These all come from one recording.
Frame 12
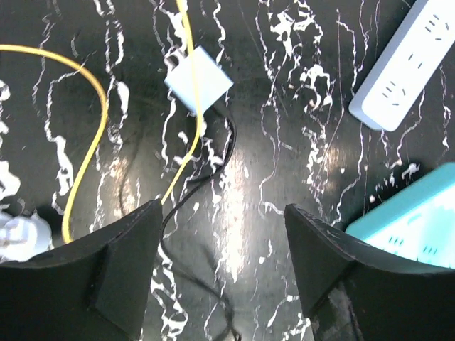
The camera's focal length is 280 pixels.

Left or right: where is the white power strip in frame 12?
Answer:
right
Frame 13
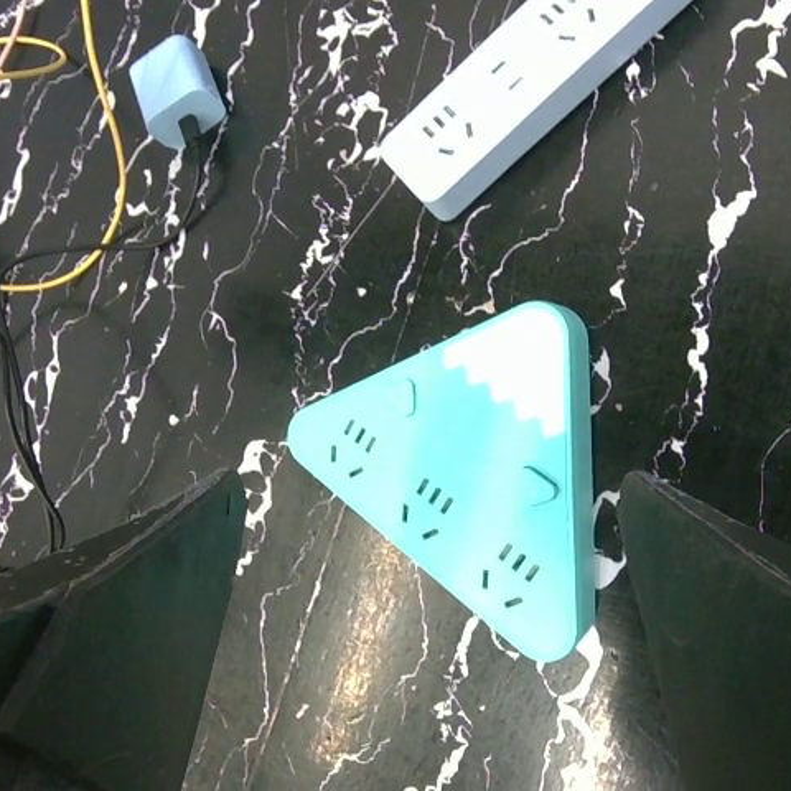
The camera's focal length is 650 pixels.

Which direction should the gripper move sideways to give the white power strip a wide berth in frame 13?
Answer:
left
